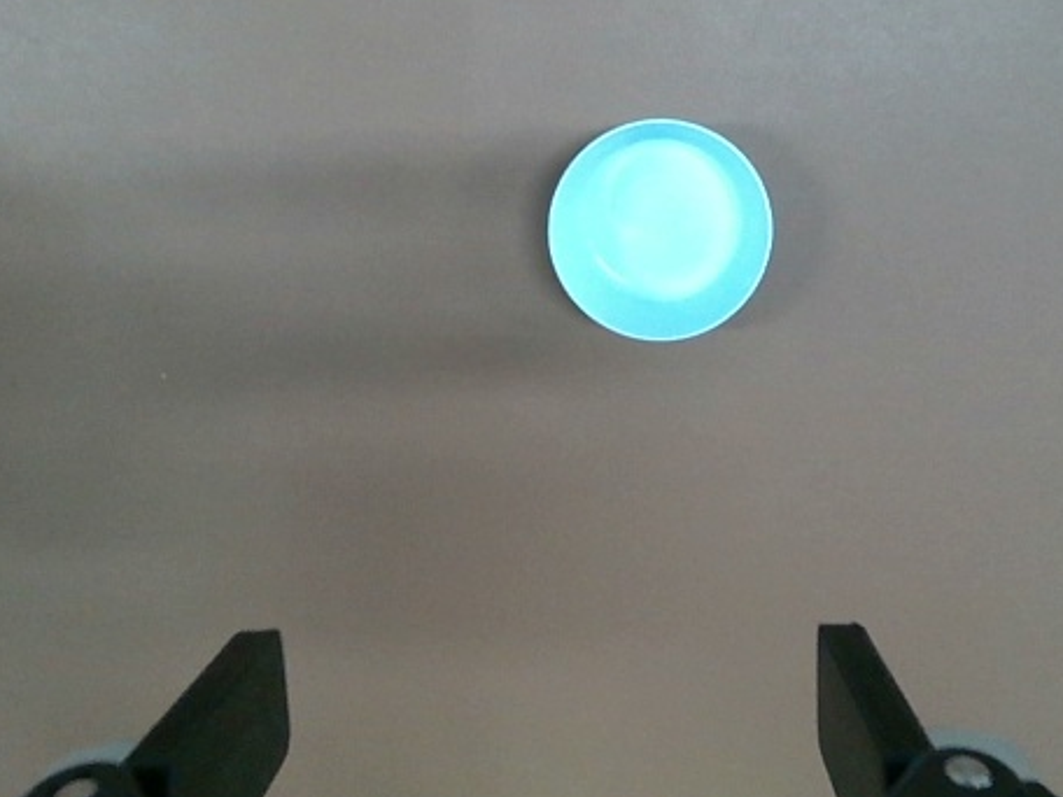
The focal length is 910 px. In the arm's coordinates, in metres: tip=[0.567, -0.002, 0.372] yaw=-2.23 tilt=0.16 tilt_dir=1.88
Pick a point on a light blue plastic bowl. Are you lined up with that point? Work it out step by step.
Light blue plastic bowl: pixel (660, 215)
Where the gripper would land: (642, 263)
Error right in the image ≈ 0.011 m
Error up in the image ≈ 0.027 m
Image right, in the arm's axes = (cos(yaw), sin(yaw)) = (cos(-2.23), sin(-2.23)) = (-0.612, -0.790)
Image up, in the arm's axes = (-sin(yaw), cos(yaw)) = (0.790, -0.612)
Move = error right × image right + error up × image up = 0.011 × (-0.612, -0.790) + 0.027 × (0.790, -0.612) = (0.015, -0.025) m
Goal = tip + move = (0.567, -0.002) + (0.015, -0.025) = (0.582, -0.027) m
Distance to move = √(0.015² + (-0.025)²) = 0.029 m
Lined up (within 0.02 m)? 0.029 ≥ 0.02, so no
